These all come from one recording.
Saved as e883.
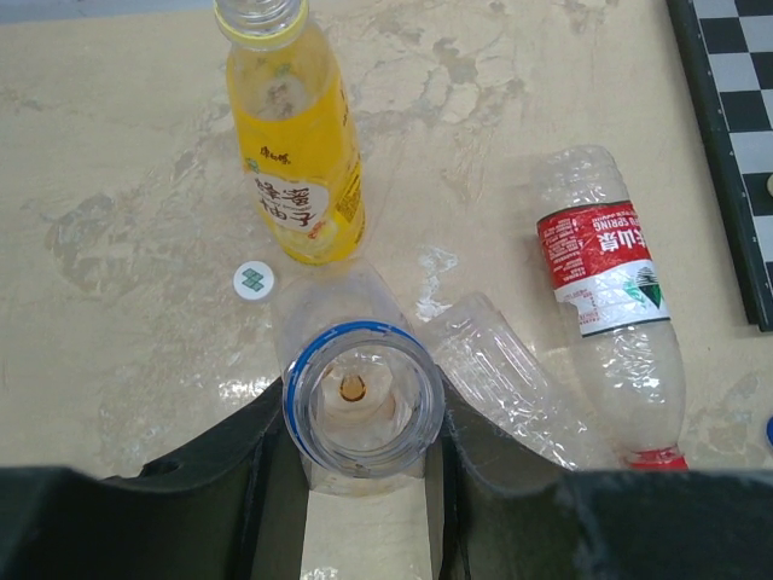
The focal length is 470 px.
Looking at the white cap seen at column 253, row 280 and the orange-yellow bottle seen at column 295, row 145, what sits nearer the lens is the orange-yellow bottle.
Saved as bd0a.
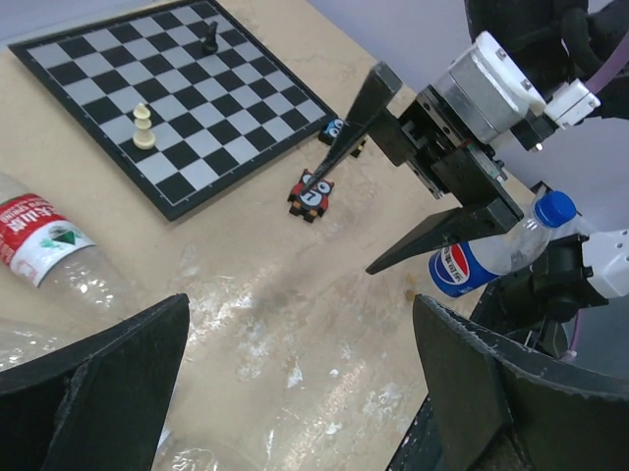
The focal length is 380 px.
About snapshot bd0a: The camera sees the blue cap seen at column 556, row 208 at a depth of 33 centimeters.
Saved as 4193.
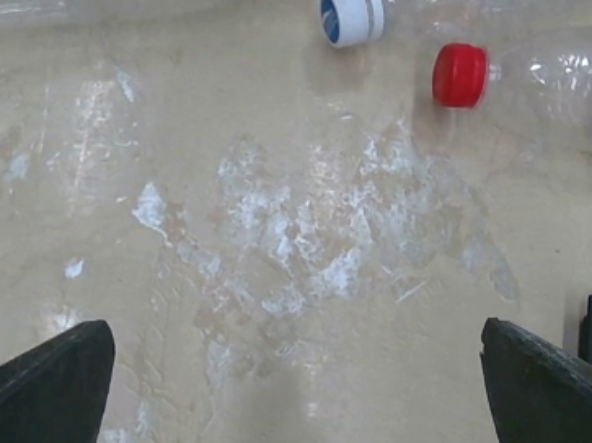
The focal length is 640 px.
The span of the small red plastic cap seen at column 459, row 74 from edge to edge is 3 centimeters.
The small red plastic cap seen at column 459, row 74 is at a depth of 32 centimeters.
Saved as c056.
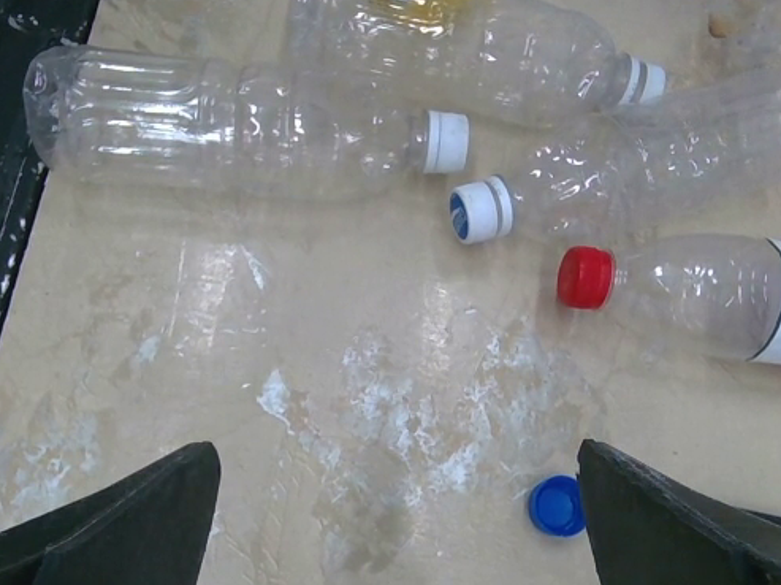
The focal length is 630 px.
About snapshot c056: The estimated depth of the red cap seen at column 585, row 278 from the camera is 31 centimeters.
